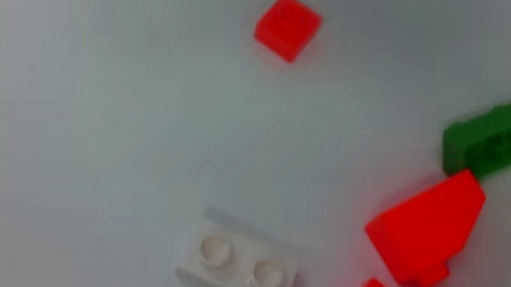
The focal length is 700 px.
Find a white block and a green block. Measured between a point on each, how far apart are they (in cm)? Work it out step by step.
White block: pixel (248, 271), depth ≈ 19.5 cm
Green block: pixel (483, 144), depth ≈ 21.0 cm
Offset in the image plane ≈ 7.8 cm
Depth offset = 21.0 - 19.5 = 1.5 cm
Total distance = sqrt(offset in the image plane^2 + depth offset^2) = sqrt(7.8^2 + 1.5^2) = 7.9 cm
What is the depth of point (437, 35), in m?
0.238
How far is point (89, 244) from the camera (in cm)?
20.0
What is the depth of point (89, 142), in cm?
21.3
